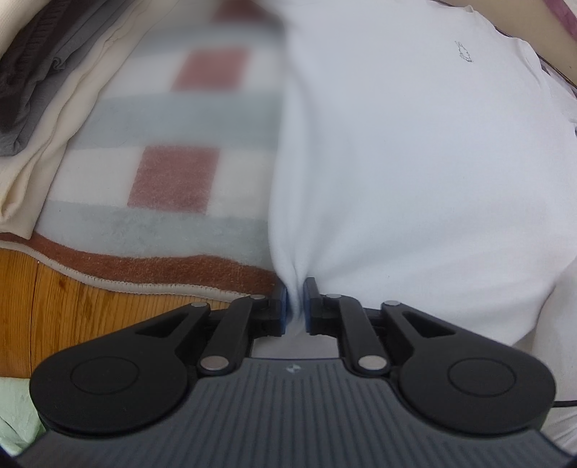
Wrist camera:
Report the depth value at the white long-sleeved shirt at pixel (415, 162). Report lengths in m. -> 0.191 metres.
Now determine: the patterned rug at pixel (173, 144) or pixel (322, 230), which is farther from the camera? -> That's the patterned rug at pixel (173, 144).
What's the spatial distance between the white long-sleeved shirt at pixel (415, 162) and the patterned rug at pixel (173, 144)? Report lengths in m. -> 0.194 metres or so.
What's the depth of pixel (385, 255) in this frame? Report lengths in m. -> That's 0.170 metres.
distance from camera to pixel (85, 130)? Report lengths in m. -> Roughly 0.202 metres from the viewpoint.
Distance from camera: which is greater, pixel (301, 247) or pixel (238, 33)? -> Looks like pixel (238, 33).
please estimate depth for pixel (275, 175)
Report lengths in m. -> I'd estimate 0.178 metres.
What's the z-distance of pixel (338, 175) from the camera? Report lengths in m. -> Roughly 0.181 metres from the viewpoint.
